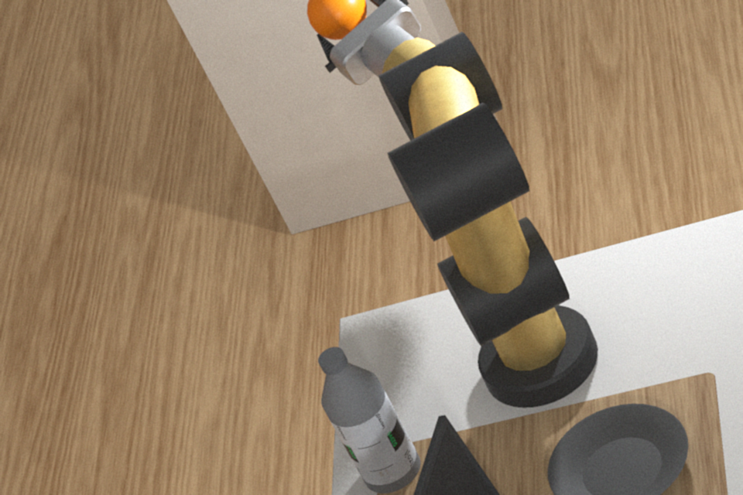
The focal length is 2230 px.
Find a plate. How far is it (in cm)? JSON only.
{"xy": [619, 452], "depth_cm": 242.2}
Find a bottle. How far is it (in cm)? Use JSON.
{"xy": [367, 424], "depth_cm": 244.5}
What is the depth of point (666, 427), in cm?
240.8
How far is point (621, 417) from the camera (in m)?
2.445
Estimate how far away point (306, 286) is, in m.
3.854
